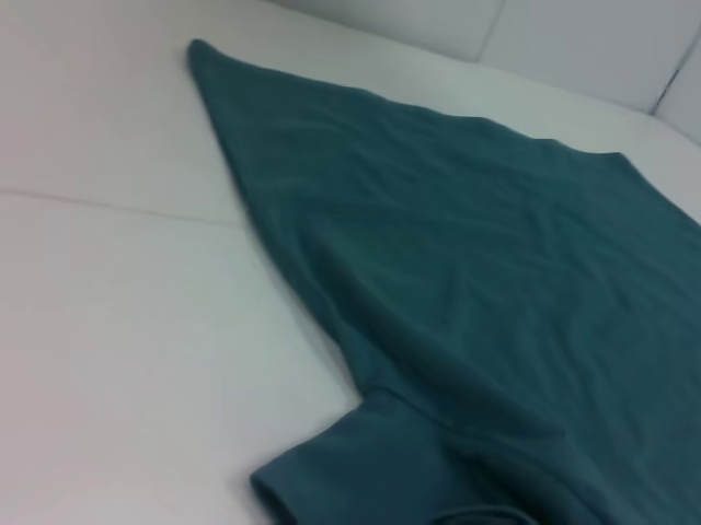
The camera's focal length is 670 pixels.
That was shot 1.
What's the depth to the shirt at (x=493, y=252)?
Looks like 47.6cm.
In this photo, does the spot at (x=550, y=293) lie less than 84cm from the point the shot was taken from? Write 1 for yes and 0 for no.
1
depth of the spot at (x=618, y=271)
52.7cm or so.
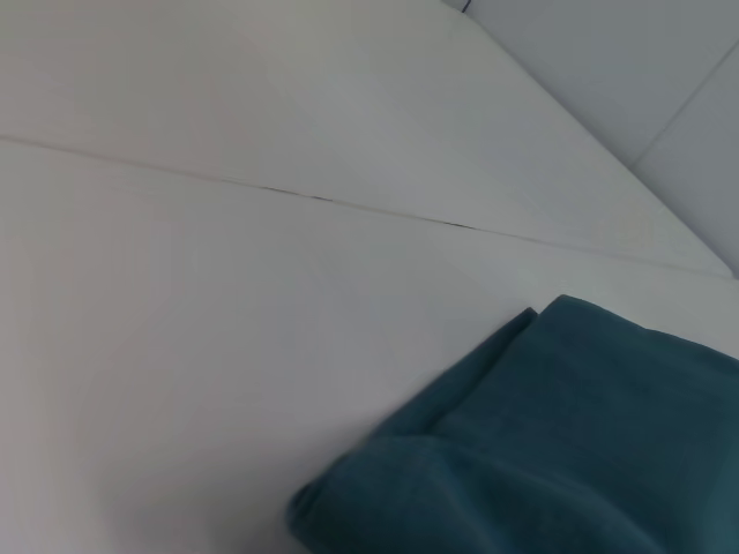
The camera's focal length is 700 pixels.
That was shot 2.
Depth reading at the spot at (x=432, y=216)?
Close to 45.3cm.
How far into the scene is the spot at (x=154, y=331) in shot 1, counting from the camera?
I'd say 28.6cm.
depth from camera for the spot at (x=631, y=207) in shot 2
About 75.8cm.
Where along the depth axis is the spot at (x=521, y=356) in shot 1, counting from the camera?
About 37.0cm from the camera.
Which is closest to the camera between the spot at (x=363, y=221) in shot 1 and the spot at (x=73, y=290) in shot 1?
The spot at (x=73, y=290) in shot 1, by the look of it.
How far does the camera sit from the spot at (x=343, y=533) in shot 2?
It's about 21.3cm away.
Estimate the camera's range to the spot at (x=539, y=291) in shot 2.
I'd say 45.3cm.
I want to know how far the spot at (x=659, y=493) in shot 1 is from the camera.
That's 31.3cm.
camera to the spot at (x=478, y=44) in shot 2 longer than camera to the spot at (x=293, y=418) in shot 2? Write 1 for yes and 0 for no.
1
